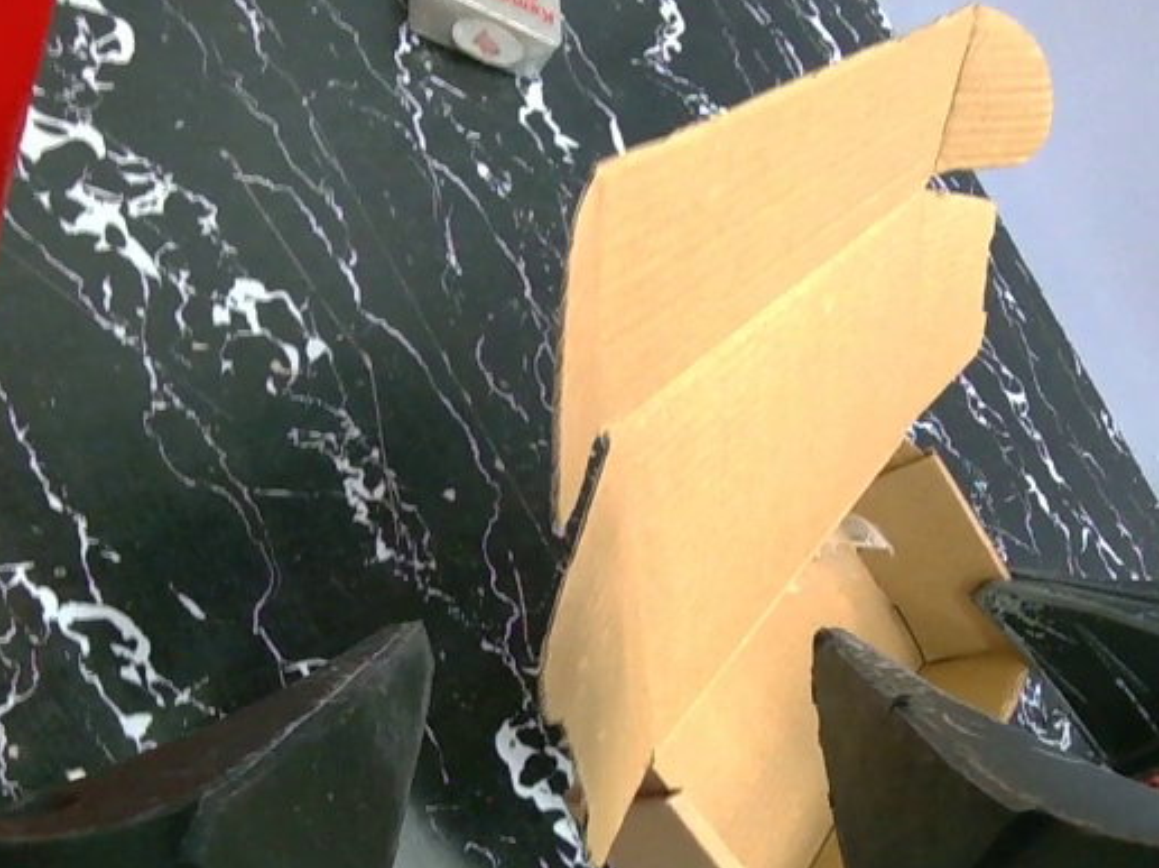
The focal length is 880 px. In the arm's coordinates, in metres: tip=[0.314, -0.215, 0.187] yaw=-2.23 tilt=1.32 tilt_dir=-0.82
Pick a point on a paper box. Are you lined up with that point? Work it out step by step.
Paper box: pixel (774, 285)
Going straight down, the gripper lands at: (588, 660)
Error right in the picture ≈ 0.036 m
Error up in the picture ≈ 0.090 m
Picture right, in the arm's axes = (cos(yaw), sin(yaw)) = (cos(-2.23), sin(-2.23)) = (-0.612, -0.790)
Picture up, in the arm's axes = (-sin(yaw), cos(yaw)) = (0.790, -0.612)
Move = error right * picture right + error up * picture up = 0.036 * (-0.612, -0.790) + 0.090 * (0.790, -0.612) = (0.049, -0.084) m
Goal = tip + move = (0.314, -0.215) + (0.049, -0.084) = (0.363, -0.299) m
Length of the move = sqrt(0.049^2 + (-0.084)^2) = 0.097 m
Lined up (within 0.02 m)? 0.097 >= 0.02, so no
